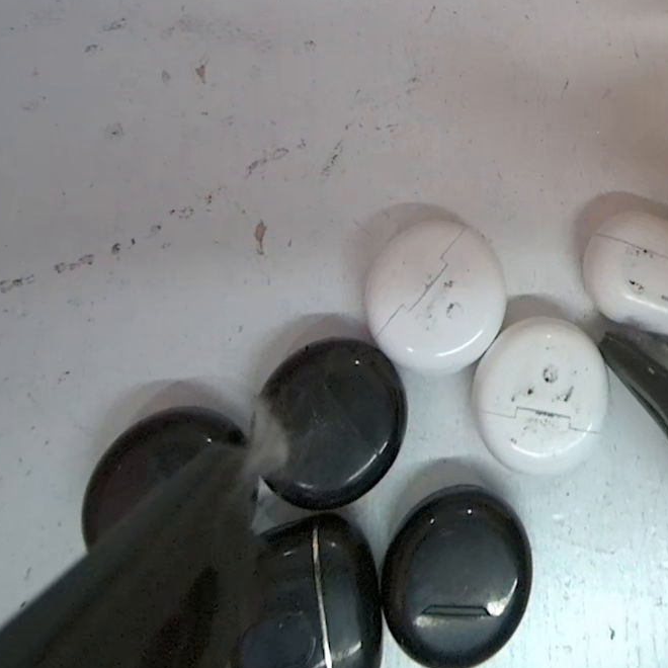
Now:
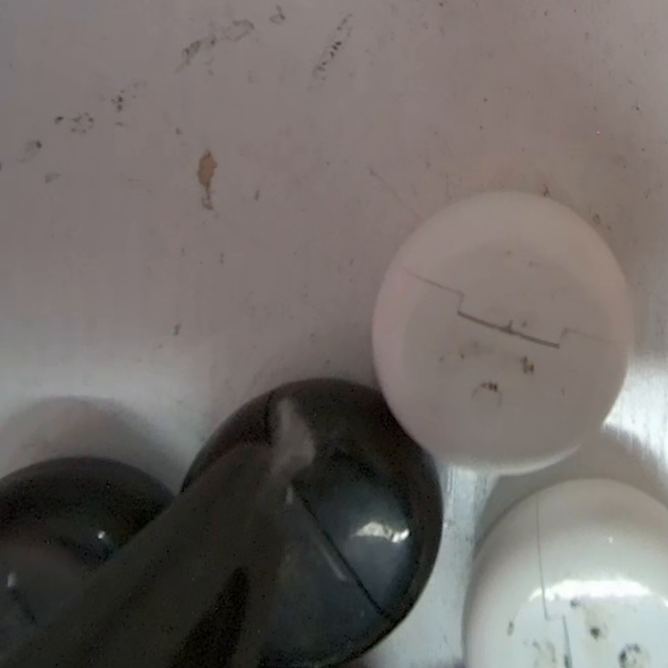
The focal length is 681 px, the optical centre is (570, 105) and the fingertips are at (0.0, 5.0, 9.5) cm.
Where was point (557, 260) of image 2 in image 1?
[466, 254]
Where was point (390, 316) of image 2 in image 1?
[372, 296]
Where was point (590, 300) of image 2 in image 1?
[484, 263]
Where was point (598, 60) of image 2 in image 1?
[477, 152]
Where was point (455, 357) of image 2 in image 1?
[413, 302]
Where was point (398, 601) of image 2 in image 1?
[387, 451]
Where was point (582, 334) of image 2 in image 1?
[482, 281]
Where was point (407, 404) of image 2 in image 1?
[387, 333]
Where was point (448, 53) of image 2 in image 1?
[396, 156]
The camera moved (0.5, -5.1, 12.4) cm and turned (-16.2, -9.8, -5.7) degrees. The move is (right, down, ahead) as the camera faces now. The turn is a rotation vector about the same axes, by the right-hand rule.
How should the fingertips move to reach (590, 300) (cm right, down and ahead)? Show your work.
Match in image 1: (484, 263)
Lens distortion: small
Corrected for the turn = (484, 263) rotated by (16.2, 9.8, 5.7) degrees = (597, 64)
Parallax in y = 64 - 300 = -236 px
Pixels from centre = 64 - 105 = -41 px
Depth = (focal length * move down - pixels from centre * move ahead) / parallax = (681 * (-5.1) - (-41) * 12.4) / (-236) = (-3473.1 - (-508.4)) / (-236) = -2964.7 / (-236) = 12.6 cm
Right of the camera ≈ 0.4 cm
Down from the camera ≈ 3.4 cm
Offset = (right, down, depth) - fingertips = (0.4, 3.4, 12.6) - (0.0, 5.0, 9.5) = (0.4, -1.6, 3.1) cm
Between the fingers? no
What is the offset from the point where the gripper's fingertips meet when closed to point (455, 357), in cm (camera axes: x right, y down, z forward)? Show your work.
Match in image 1: (413, 302)
Lens distortion: small
Corrected for the turn = (413, 302) rotated by (16.2, 9.8, 5.7) degrees = (528, 92)
Parallax in y = 92 - 357 = -265 px
Pixels from centre = 92 - 105 = -13 px
Depth = (focal length * move down - pixels from centre * move ahead) / parallax = (681 * (-5.1) - (-13) * 12.4) / (-265) = (-3473.1 - (-161.2)) / (-265) = -3311.9 / (-265) = 12.5 cm
Right of the camera ≈ -2.1 cm
Down from the camera ≈ 4.4 cm
Offset = (right, down, depth) - fingertips = (-2.1, 4.4, 12.5) - (0.0, 5.0, 9.5) = (-2.1, -0.6, 3.0) cm
Between the fingers? no
